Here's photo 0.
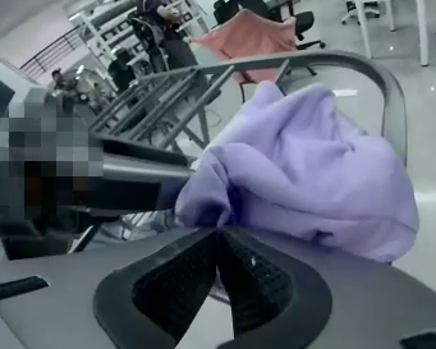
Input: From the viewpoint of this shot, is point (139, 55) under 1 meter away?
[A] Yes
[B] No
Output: B
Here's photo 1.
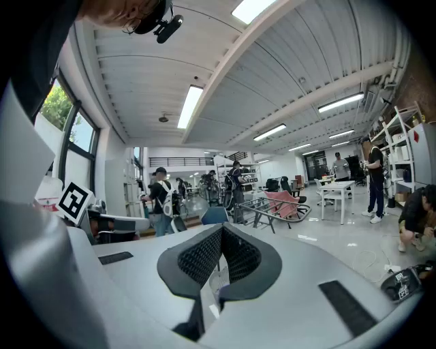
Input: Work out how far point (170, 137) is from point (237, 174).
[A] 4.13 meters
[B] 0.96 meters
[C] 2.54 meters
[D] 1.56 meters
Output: C
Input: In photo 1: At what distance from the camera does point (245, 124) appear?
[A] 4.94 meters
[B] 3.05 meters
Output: B
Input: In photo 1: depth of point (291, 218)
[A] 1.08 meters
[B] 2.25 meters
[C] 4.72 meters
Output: B
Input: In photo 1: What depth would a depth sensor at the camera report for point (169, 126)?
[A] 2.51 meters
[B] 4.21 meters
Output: A
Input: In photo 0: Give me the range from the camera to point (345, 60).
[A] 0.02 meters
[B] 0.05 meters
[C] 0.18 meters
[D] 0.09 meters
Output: C
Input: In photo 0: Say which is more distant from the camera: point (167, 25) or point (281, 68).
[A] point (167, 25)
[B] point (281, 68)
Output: A
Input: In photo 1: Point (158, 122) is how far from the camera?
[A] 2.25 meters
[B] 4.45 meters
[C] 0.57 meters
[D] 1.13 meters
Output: A
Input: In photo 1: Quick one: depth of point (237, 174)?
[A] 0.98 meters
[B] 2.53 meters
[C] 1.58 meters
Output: B
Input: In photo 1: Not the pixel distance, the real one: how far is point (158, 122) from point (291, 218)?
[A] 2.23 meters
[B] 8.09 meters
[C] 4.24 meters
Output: C
